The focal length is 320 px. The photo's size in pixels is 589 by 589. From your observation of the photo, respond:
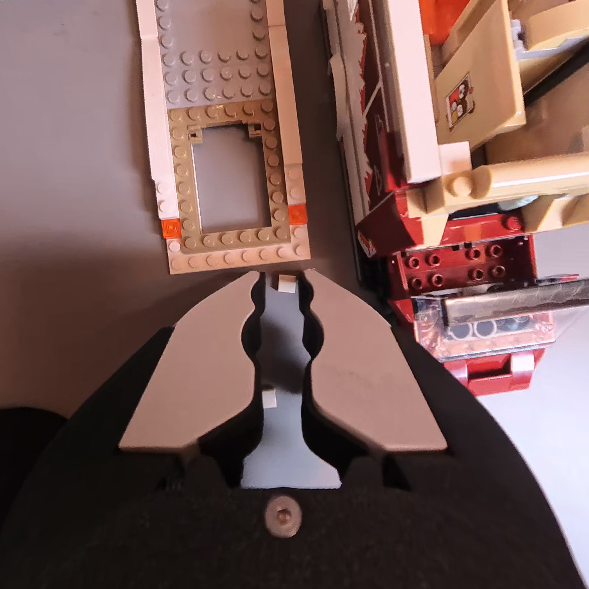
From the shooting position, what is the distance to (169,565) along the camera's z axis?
0.044 metres

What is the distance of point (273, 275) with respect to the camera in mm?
147

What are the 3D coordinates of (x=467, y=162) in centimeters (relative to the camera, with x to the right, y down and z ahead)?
(4.4, -3.3, 8.2)

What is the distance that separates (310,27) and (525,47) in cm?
9.6

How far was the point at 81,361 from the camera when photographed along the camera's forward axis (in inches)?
5.61

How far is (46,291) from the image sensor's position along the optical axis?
0.141 m

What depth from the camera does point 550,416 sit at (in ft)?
0.508

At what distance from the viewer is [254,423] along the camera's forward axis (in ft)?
0.235

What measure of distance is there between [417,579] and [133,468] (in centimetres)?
5.0

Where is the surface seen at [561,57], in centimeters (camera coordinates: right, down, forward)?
(7.6, -6.8, 9.4)

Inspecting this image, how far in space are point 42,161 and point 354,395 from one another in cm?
16.7

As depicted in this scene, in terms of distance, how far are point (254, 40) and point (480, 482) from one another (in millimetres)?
175

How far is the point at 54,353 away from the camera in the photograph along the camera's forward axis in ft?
0.465

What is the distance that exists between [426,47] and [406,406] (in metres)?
0.130

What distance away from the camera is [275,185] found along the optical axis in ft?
0.462

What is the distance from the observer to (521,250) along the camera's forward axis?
120mm

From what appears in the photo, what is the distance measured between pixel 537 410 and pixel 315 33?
205mm

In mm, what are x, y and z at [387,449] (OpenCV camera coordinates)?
(18, 31, 64)
